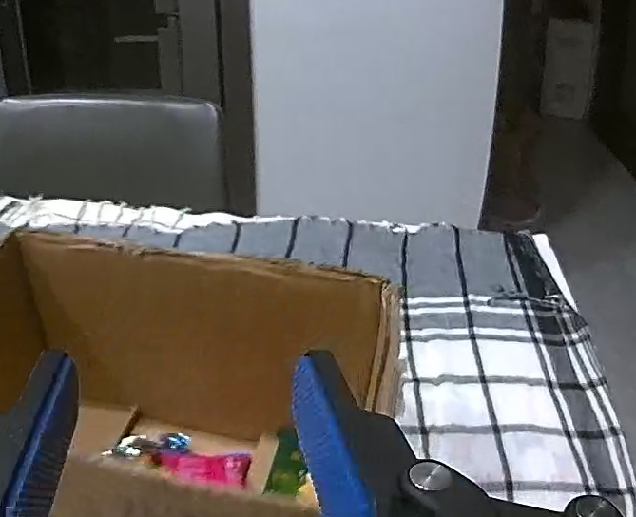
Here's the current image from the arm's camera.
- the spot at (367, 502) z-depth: 8.3 cm
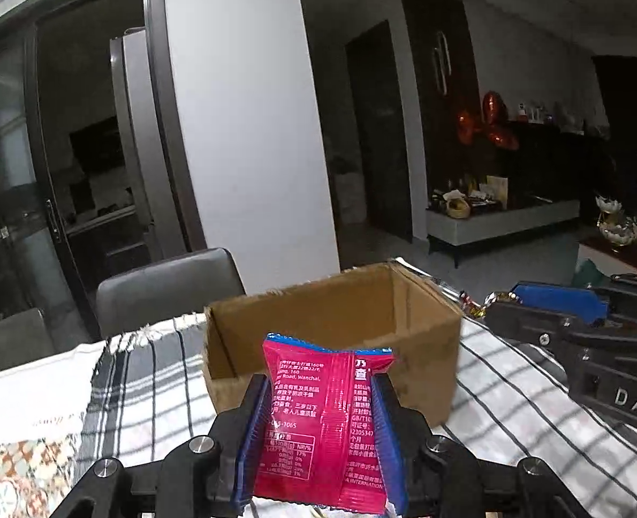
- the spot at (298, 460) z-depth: 9.3 cm
